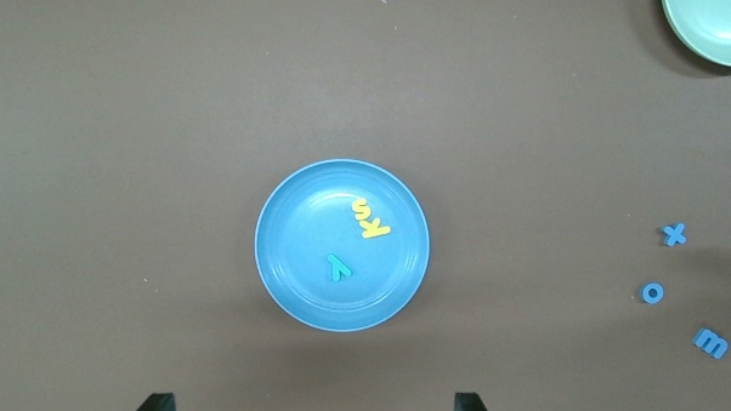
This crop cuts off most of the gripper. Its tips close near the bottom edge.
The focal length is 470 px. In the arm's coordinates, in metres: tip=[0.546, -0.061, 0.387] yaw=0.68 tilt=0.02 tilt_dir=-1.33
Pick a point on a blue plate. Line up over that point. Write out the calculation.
Blue plate: pixel (340, 227)
Going straight down, the gripper lands at: (340, 244)
Offset right in the image ≈ 0.000 m
Offset up in the image ≈ 0.019 m
Image right, in the arm's axes = (cos(yaw), sin(yaw)) = (cos(0.68), sin(0.68)) = (0.778, 0.629)
Image up, in the arm's axes = (-sin(yaw), cos(yaw)) = (-0.629, 0.778)
Move = offset right · image right + offset up · image up = 0.000 · (0.778, 0.629) + 0.019 · (-0.629, 0.778) = (-0.012, 0.015) m
New position = tip + move = (0.546, -0.061) + (-0.012, 0.015) = (0.534, -0.046) m
Length of the move = √((-0.012)² + 0.015²) = 0.019 m
Already lined up (within 0.02 m)? 0.019 < 0.02, so yes
